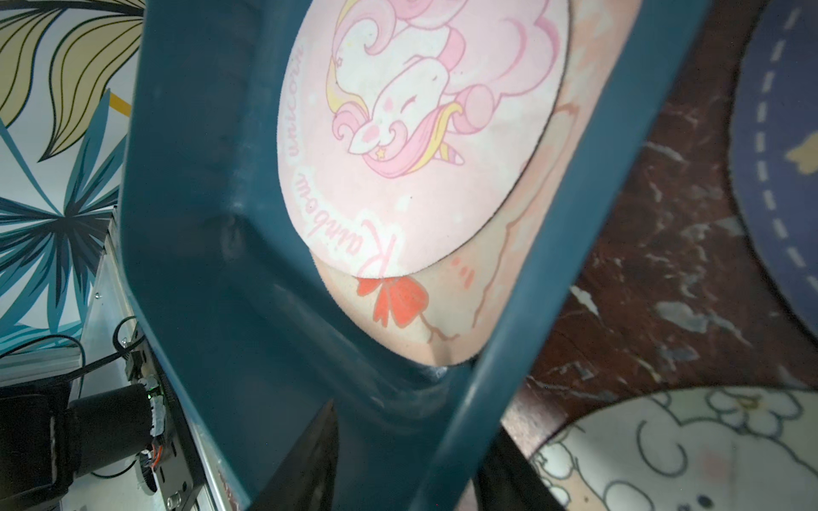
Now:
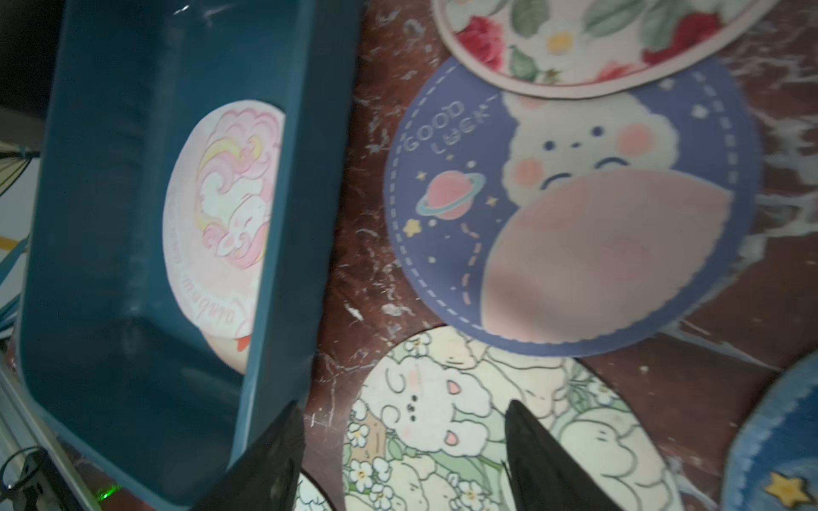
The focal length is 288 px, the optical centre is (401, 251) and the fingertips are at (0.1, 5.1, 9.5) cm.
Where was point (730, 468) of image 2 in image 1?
out of view
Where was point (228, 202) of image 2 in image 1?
[379, 70]
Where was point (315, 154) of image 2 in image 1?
out of view
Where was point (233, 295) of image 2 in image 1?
[365, 215]
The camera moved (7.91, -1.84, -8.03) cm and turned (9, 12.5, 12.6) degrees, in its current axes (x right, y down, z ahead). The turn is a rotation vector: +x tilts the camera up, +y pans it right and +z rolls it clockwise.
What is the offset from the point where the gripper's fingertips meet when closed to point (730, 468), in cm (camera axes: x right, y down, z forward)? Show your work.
In image 1: out of view, so can't triangulate
Estimated depth ~ 12.4 cm
Right of the camera ~ 14.2 cm
Down from the camera ~ 8.7 cm
From the fingertips = (right, down, depth) - fingertips = (14.2, 8.7, 12.4) - (0.1, 5.1, 9.5) = (14.1, 3.6, 2.9) cm
Between the fingers? no
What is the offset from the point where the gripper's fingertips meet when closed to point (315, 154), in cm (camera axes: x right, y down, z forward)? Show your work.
In image 1: out of view, so can't triangulate
Estimated depth ~ 15.2 cm
Right of the camera ~ -4.6 cm
Down from the camera ~ -4.8 cm
From the fingertips = (right, down, depth) - fingertips = (-4.6, -4.8, 15.2) - (0.1, 5.1, 9.5) = (-4.7, -9.9, 5.7) cm
Between the fingers? no
